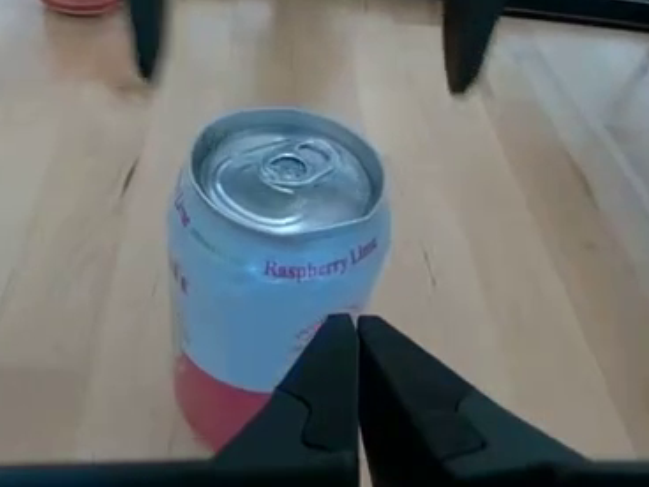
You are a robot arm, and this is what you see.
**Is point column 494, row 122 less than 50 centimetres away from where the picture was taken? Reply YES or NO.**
YES.

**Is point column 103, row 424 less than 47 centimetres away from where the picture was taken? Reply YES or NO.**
YES.

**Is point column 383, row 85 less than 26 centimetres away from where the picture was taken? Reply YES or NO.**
NO.

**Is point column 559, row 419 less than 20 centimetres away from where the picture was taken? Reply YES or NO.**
NO.

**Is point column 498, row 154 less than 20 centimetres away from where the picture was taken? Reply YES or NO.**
NO.

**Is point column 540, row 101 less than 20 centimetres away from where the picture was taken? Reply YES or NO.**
NO.

